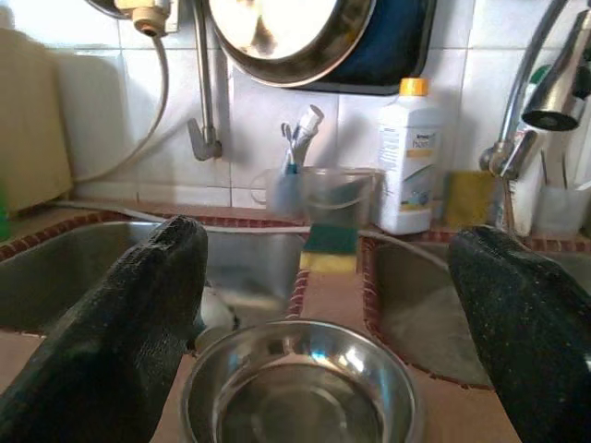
the round steel bowl seen at (x=300, y=392) camera depth (millimetres) = 259
depth to the spot at (x=527, y=27) (millimetres) = 539
range to the spot at (x=281, y=245) (millimetres) = 587
depth of the spot at (x=357, y=237) (millimetres) = 480
the spot at (x=124, y=198) depth value (millimetres) = 720
